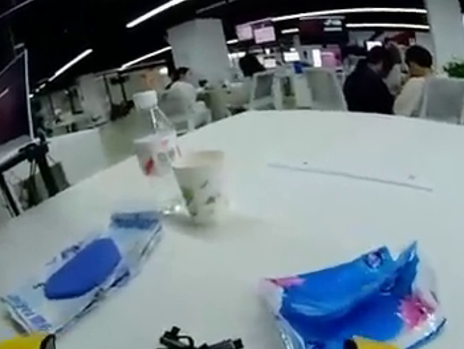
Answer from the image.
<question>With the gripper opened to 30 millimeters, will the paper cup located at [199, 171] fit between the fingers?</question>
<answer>No.</answer>
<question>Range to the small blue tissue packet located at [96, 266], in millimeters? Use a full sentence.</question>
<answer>The depth of the small blue tissue packet located at [96, 266] is 303 millimeters.</answer>
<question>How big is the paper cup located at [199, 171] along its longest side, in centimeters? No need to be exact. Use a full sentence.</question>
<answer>Physically, the paper cup located at [199, 171] is about 9 centimeters in length.</answer>
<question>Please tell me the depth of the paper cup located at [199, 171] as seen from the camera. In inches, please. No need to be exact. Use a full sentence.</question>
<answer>The depth of the paper cup located at [199, 171] is 12 inches.</answer>
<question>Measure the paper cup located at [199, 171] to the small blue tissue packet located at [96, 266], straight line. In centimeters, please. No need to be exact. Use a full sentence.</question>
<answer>The small blue tissue packet located at [96, 266] lies at a distance from the paper cup located at [199, 171] of about 16 centimeters.</answer>
